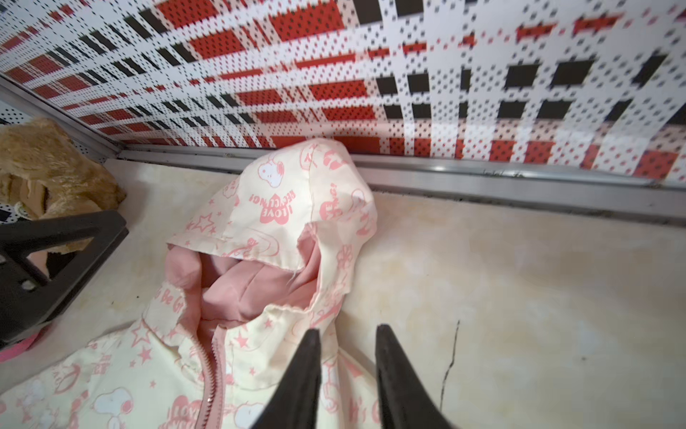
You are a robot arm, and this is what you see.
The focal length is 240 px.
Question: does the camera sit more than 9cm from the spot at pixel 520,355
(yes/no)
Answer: yes

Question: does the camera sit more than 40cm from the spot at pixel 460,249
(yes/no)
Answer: no

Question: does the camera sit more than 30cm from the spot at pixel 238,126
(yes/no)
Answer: yes

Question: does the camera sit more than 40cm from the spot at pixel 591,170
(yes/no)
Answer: no

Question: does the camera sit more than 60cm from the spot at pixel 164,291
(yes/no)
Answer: no

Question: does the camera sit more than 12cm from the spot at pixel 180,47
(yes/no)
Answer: yes

